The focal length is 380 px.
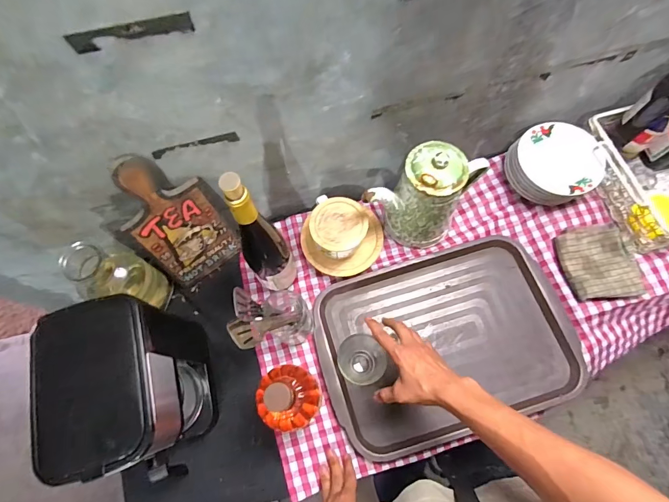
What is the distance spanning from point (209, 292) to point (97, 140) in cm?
34.0

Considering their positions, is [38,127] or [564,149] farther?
[564,149]

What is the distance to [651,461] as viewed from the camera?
3.927ft

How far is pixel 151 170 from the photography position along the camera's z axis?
55.0 centimetres

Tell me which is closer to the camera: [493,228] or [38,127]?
[38,127]

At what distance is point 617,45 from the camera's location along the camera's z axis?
1.912 ft

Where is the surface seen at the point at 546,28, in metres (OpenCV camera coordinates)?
(0.282, -0.296, 0.508)

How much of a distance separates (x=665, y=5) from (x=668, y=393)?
1274 mm

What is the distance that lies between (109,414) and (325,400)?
341 mm

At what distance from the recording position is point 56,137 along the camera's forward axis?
1.471ft

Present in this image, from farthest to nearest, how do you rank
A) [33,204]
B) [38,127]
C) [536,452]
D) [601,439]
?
[601,439]
[33,204]
[38,127]
[536,452]

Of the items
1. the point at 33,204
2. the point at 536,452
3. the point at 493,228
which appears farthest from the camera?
the point at 493,228

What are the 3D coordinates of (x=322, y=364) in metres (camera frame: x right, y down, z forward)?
(-0.021, 0.200, 0.663)

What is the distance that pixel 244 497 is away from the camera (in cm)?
59.9

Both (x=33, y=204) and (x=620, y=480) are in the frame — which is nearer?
(x=620, y=480)

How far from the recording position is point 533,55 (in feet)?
1.793

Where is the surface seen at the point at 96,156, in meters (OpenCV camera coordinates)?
(-0.316, -0.125, 0.489)

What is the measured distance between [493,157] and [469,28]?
1.145 feet

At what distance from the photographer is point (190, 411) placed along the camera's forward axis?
0.592 metres

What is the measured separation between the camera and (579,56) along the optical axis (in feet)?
1.908

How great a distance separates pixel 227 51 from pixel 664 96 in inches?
26.10

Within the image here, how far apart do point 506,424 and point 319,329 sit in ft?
1.153

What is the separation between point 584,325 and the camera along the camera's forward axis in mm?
664
